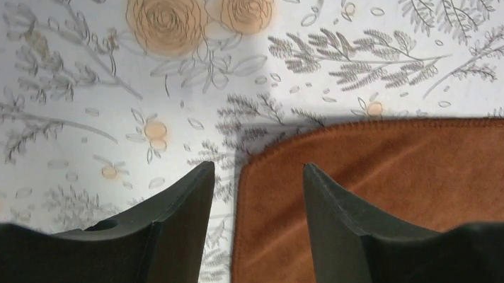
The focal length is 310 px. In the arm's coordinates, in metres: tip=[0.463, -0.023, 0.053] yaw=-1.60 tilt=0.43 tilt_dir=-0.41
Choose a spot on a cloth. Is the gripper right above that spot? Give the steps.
Cloth: at (152, 61)
Going straight down, the gripper lands at: (246, 124)
Error right in the picture ≈ -0.050 m
Error up in the picture ≈ 0.043 m
Picture right, in the arm's axes = (cos(yaw), sin(yaw)) = (cos(-1.60), sin(-1.60)) = (-0.029, -1.000)
Picture up, in the arm's axes = (-sin(yaw), cos(yaw)) = (1.000, -0.029)
Move = error right × picture right + error up × picture up = -0.050 × (-0.029, -1.000) + 0.043 × (1.000, -0.029) = (0.044, 0.049) m
Goal = tip + move = (0.463, -0.023) + (0.044, 0.049) = (0.507, 0.026) m
Length of the move = √(0.044² + 0.049²) = 0.066 m
Lined up (within 0.02 m)? 0.066 ≥ 0.02, so no
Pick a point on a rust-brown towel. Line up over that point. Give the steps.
Rust-brown towel: at (448, 172)
Going straight down, the gripper lands at: (246, 124)
Error right in the picture ≈ 0.157 m
Error up in the picture ≈ -0.053 m
Picture right, in the arm's axes = (cos(yaw), sin(yaw)) = (cos(-1.60), sin(-1.60)) = (-0.029, -1.000)
Picture up, in the arm's axes = (-sin(yaw), cos(yaw)) = (1.000, -0.029)
Move = error right × picture right + error up × picture up = 0.157 × (-0.029, -1.000) + (-0.053) × (1.000, -0.029) = (-0.058, -0.155) m
Goal = tip + move = (0.463, -0.023) + (-0.058, -0.155) = (0.405, -0.178) m
Length of the move = √((-0.058)² + (-0.155)²) = 0.165 m
Lined up before the move (within 0.02 m)? 0.165 ≥ 0.02, so no
